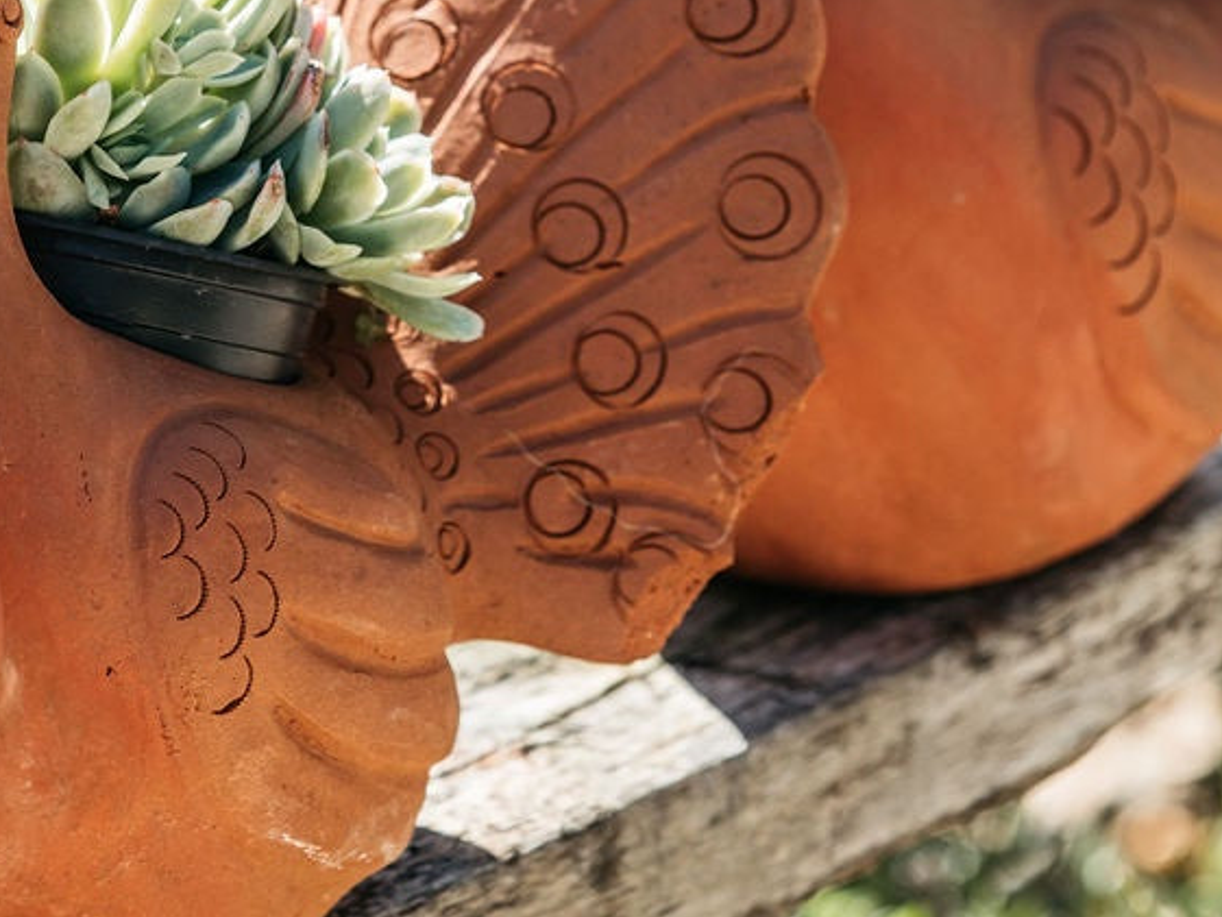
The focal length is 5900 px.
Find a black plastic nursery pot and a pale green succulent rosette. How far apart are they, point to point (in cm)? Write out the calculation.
Black plastic nursery pot: pixel (179, 295), depth ≈ 108.8 cm
Pale green succulent rosette: pixel (218, 94), depth ≈ 108.4 cm
Offset across the image ≈ 3.8 cm
Depth offset = 108.8 - 108.4 = 0.4 cm
Total distance = √(offset across the image² + depth offset²) = √(3.8² + 0.4²) = 3.8 cm
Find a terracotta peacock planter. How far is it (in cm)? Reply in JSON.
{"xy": [395, 454], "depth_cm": 112.2}
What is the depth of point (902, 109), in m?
1.21
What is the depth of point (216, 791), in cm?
108.0
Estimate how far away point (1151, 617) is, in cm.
131.1
